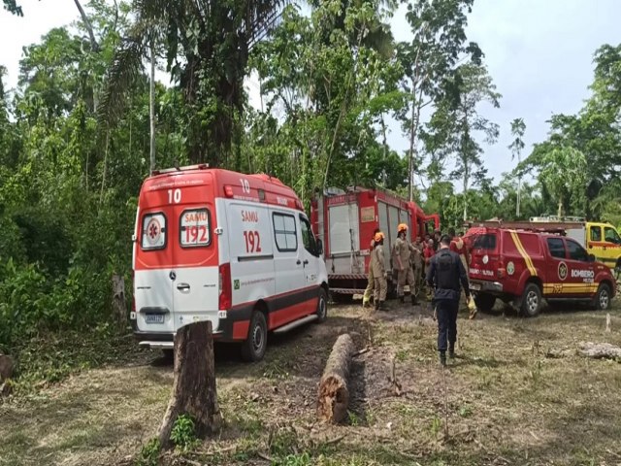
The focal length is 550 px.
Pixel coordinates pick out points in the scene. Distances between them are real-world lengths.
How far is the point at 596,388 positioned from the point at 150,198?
6.23 m

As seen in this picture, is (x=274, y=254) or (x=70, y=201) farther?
(x=70, y=201)

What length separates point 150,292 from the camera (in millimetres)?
7566

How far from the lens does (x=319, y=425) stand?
5.25 metres

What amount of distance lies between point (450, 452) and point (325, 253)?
30.5ft

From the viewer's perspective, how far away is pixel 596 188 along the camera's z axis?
42375mm

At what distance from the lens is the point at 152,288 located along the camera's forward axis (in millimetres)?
7551

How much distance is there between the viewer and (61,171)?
13914 mm

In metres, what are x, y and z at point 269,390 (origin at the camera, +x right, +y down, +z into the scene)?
(-0.48, 1.83, 6.43)

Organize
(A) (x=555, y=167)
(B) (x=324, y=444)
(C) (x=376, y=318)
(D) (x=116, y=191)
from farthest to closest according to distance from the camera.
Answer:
1. (A) (x=555, y=167)
2. (D) (x=116, y=191)
3. (C) (x=376, y=318)
4. (B) (x=324, y=444)

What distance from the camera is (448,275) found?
25.6 ft

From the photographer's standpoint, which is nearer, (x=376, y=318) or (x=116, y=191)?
(x=376, y=318)

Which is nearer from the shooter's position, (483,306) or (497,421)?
(497,421)

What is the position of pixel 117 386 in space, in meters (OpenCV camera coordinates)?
(-2.38, 1.90, 6.82)

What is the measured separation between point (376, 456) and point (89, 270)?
7256 mm

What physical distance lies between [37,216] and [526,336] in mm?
9938

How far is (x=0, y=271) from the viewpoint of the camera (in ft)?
29.7

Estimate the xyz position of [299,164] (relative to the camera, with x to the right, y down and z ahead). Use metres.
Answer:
(-0.33, -2.03, 16.42)

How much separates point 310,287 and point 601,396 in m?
5.05

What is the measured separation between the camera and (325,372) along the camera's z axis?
5.98 m

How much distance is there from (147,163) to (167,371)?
9.93 meters

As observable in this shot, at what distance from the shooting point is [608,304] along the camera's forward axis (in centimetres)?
1370

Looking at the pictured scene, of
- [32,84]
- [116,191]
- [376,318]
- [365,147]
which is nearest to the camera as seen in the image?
[376,318]
